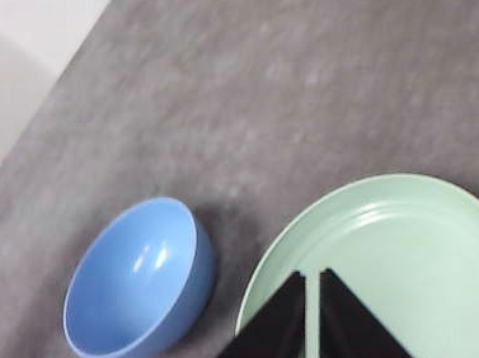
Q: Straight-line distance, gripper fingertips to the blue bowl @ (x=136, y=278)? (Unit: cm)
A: 42.1 centimetres
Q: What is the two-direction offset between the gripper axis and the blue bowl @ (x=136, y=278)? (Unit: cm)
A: 15.3 centimetres left / 21.6 centimetres down
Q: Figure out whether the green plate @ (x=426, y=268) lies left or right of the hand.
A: Right
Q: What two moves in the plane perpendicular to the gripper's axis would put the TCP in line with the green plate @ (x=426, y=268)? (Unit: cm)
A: 7.6 centimetres right / 13.7 centimetres down
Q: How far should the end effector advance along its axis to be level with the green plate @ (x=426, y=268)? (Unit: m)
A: 0.221 metres
